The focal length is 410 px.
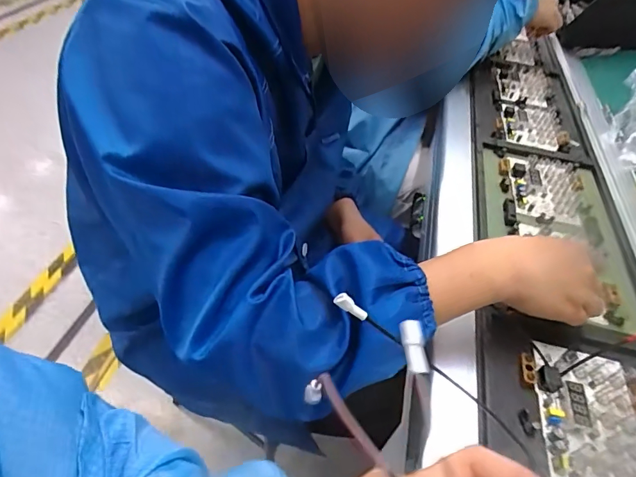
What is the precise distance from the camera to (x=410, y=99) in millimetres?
589

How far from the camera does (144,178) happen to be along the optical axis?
32.4 centimetres

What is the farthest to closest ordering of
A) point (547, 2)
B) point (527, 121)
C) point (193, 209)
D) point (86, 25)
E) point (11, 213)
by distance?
point (11, 213), point (547, 2), point (527, 121), point (86, 25), point (193, 209)

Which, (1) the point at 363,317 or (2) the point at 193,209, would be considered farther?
(2) the point at 193,209

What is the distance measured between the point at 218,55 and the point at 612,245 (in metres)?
0.53

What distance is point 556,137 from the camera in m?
0.70

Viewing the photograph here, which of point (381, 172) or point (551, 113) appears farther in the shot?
point (381, 172)

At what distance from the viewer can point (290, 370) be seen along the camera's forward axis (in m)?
0.34

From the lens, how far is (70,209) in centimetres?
52.3

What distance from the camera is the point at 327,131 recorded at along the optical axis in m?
0.66

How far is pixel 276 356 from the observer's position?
1.105ft

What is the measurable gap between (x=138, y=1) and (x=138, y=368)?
1.632 feet

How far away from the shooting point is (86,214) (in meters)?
0.51

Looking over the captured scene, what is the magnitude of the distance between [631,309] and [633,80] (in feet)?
1.49

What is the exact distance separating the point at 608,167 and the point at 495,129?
0.607 ft

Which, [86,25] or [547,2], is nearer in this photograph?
[86,25]

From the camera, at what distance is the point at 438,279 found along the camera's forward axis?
36.2cm

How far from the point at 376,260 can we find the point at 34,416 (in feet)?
0.81

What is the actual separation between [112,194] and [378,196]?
0.63 metres

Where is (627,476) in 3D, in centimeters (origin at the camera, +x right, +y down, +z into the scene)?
(26.1, 20.1, 34.5)

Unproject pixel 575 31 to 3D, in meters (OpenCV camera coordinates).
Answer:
(0.611, -0.491, 0.970)

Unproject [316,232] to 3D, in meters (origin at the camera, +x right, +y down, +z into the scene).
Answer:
(-0.003, -0.010, 0.645)

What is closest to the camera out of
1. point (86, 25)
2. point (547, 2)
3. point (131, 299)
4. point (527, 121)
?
point (86, 25)
